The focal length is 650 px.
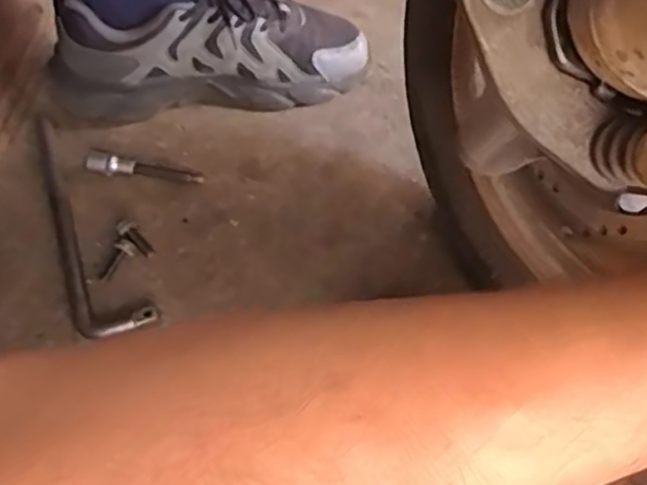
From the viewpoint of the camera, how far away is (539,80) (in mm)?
169

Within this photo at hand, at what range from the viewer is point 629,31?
0.14 metres

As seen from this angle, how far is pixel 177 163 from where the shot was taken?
0.57m

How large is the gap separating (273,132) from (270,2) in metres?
0.11

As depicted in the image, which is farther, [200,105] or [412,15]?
[200,105]

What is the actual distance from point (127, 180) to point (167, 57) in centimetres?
11.0

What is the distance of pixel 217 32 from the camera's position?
54.5 cm

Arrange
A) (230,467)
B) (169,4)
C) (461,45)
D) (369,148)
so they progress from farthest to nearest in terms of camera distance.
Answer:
(369,148) > (169,4) > (461,45) > (230,467)

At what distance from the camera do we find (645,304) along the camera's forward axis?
6.55 inches

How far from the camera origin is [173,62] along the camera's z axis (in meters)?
0.56

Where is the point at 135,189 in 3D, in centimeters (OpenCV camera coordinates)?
(-15.9, -4.5, 55.3)

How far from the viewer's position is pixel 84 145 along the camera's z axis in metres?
0.59

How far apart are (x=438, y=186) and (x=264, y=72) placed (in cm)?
21.1

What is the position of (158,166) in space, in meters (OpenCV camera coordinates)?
(-0.142, -0.066, 0.561)

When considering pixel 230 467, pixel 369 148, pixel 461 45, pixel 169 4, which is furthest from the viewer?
pixel 369 148

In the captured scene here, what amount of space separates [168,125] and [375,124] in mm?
190

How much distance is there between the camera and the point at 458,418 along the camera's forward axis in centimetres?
14.8

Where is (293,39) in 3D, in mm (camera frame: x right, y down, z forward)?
(-26, -178, 571)

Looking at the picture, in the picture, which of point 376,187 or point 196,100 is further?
point 196,100

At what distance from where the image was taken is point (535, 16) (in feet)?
0.54

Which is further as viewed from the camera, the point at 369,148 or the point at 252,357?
the point at 369,148

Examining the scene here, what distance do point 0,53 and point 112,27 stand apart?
123 millimetres
